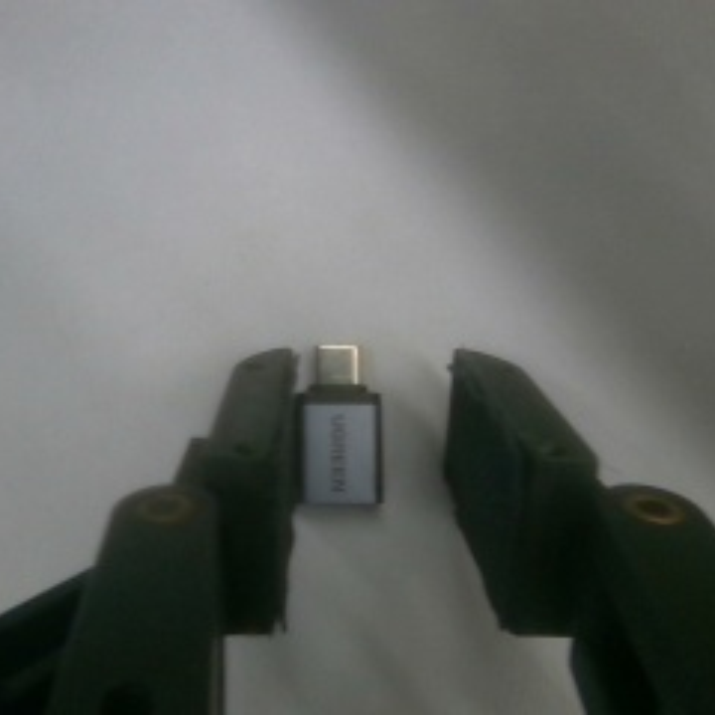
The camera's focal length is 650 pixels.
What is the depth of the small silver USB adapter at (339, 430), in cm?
11.1
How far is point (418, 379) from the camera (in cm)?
11.5
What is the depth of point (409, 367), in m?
0.12
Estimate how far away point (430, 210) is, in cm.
12.1
